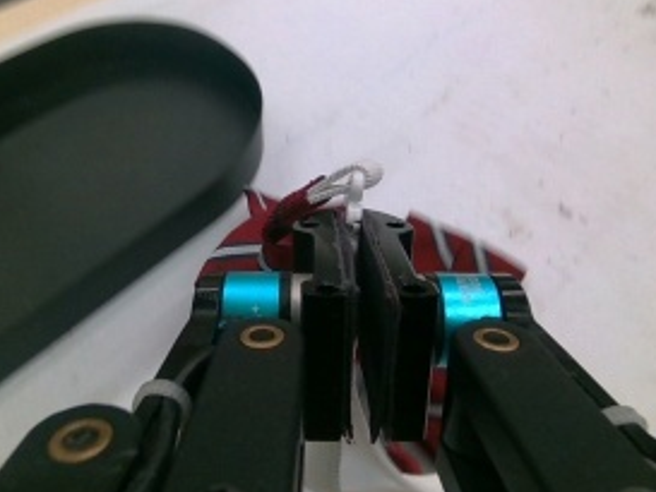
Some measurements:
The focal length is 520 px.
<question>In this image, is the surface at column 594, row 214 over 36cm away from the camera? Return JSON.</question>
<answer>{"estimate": false}</answer>
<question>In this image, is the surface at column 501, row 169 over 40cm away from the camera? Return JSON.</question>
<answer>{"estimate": false}</answer>
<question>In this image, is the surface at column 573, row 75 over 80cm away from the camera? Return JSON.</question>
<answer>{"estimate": false}</answer>
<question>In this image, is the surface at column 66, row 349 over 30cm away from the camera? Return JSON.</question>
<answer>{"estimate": false}</answer>
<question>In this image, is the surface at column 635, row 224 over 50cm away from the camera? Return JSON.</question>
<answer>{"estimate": false}</answer>
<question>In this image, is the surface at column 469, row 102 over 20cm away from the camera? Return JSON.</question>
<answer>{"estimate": true}</answer>
